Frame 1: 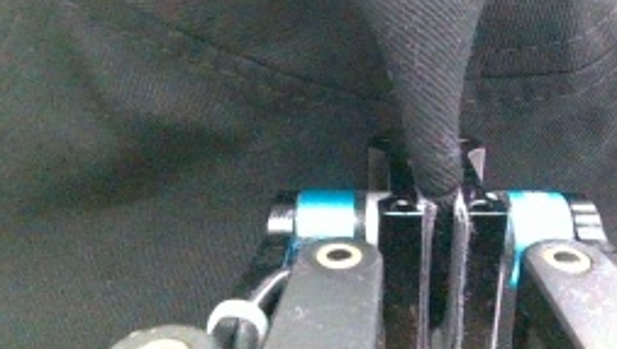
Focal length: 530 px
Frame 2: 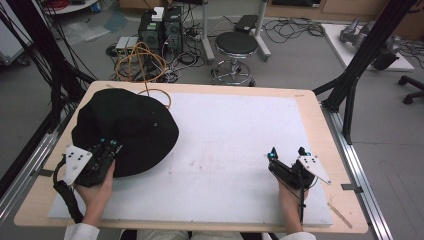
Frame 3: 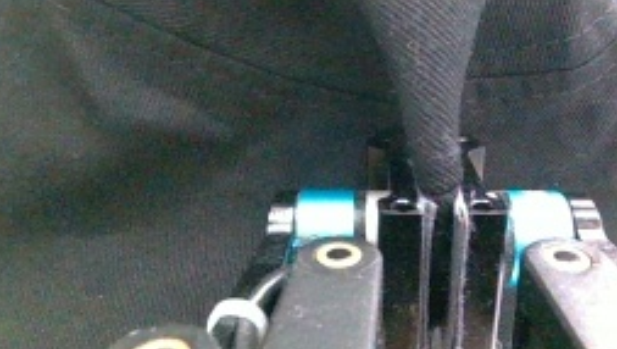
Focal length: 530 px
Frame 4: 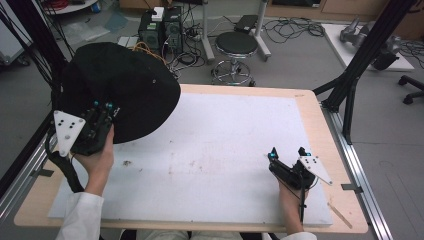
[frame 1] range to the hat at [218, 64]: 11.6 centimeters
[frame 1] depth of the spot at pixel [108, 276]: 13.2 centimeters
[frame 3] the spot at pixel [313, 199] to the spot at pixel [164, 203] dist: 5.7 centimeters
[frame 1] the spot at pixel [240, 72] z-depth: 11.7 centimeters
